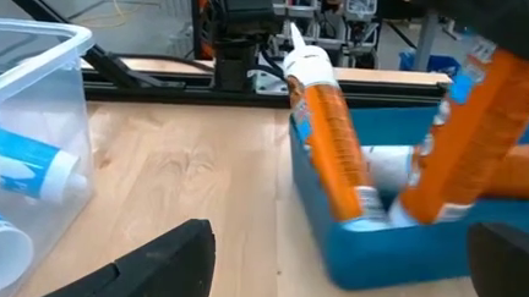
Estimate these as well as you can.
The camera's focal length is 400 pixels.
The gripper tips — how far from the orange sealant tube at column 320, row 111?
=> Around 22.7 centimeters
